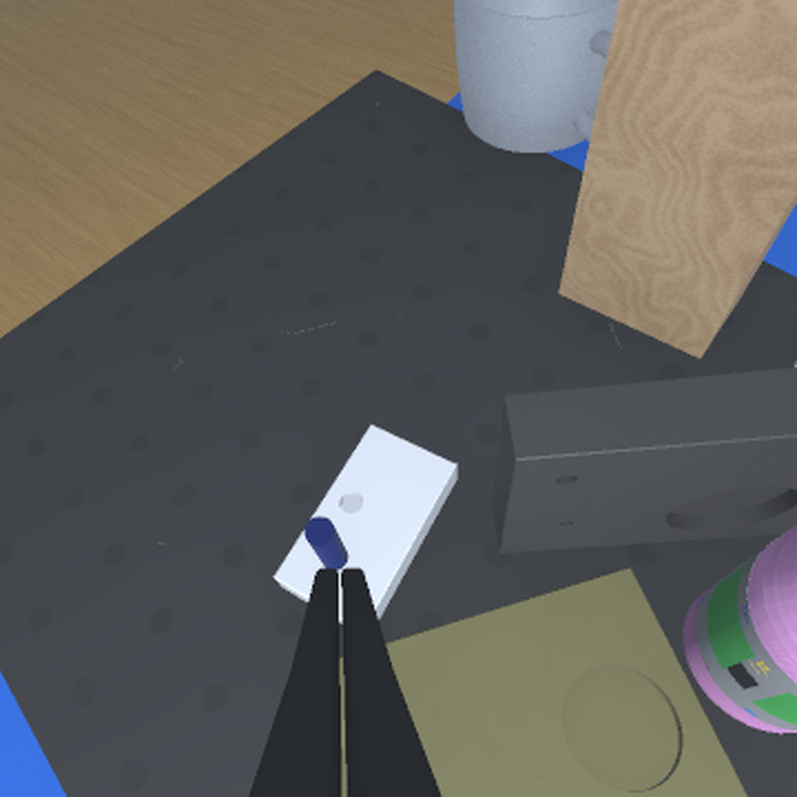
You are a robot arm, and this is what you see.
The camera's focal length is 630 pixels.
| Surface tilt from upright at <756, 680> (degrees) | 0 deg |
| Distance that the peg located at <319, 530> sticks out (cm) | 3.2 centimeters |
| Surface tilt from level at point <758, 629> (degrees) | 90 deg |
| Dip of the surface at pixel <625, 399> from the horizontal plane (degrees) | 0 deg |
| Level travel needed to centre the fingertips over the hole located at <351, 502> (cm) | 4.9 centimeters |
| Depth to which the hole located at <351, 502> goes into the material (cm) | 0.4 centimeters |
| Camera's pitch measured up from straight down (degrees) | 31 deg |
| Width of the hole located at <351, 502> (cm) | 1.0 centimeters |
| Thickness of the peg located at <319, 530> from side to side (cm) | 1.1 centimeters |
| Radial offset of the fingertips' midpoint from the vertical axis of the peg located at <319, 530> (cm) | 2.9 centimeters |
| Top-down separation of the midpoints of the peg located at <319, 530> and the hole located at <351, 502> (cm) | 2.4 centimeters |
